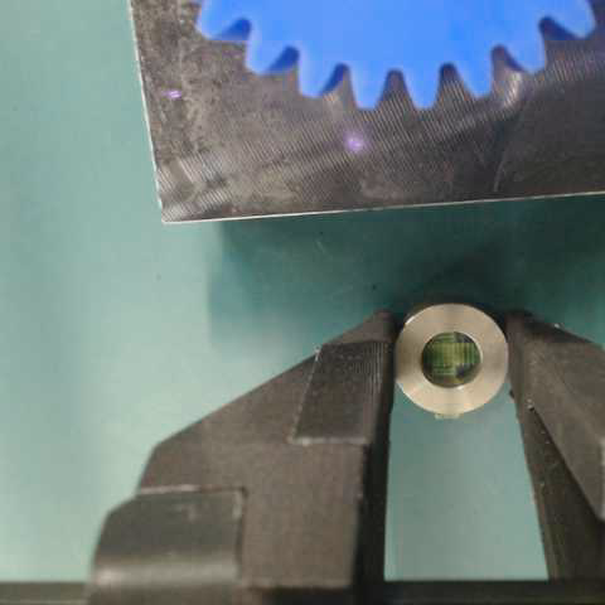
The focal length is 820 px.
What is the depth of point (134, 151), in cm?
16.1
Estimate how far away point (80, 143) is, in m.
0.16
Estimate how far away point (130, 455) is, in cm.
18.1
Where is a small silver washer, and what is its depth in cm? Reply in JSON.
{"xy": [453, 359], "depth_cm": 17.4}
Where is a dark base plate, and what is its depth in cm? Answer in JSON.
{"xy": [380, 151], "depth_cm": 13.6}
